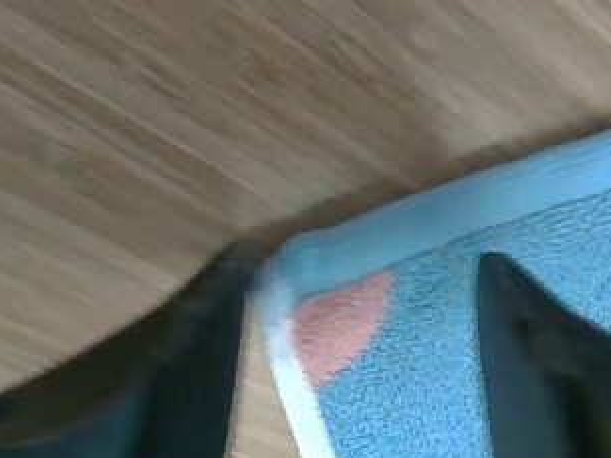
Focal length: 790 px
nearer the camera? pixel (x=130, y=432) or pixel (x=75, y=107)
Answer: Closer: pixel (x=130, y=432)
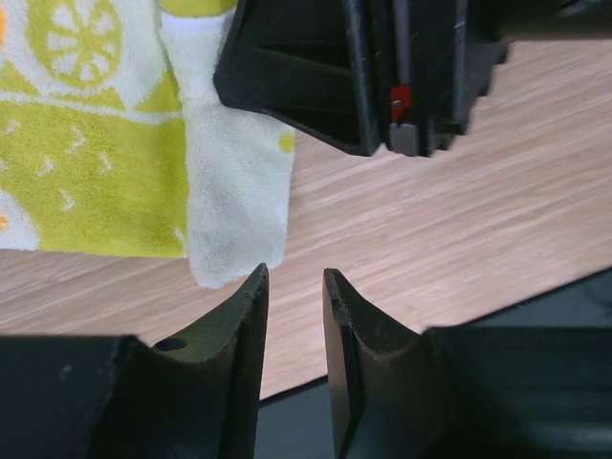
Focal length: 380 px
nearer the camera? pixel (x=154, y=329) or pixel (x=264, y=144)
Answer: Closer: pixel (x=264, y=144)
